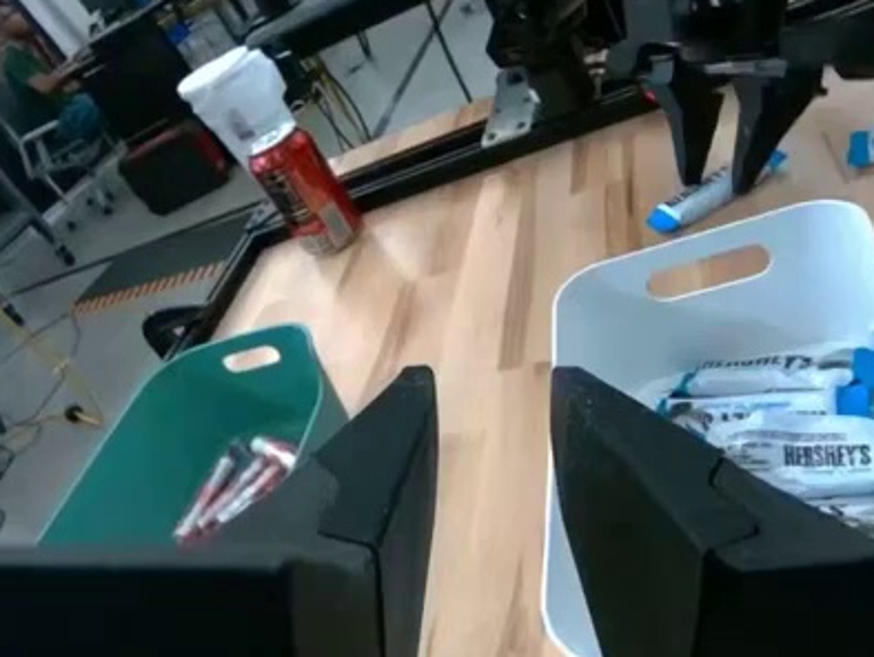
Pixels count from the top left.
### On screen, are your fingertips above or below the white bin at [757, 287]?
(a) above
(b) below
b

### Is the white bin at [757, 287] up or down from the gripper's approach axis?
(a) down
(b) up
a

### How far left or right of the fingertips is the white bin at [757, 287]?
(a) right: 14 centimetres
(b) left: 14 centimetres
a

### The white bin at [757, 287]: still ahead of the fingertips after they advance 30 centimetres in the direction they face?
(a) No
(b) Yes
a

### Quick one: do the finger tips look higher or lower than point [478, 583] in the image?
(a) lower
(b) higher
b

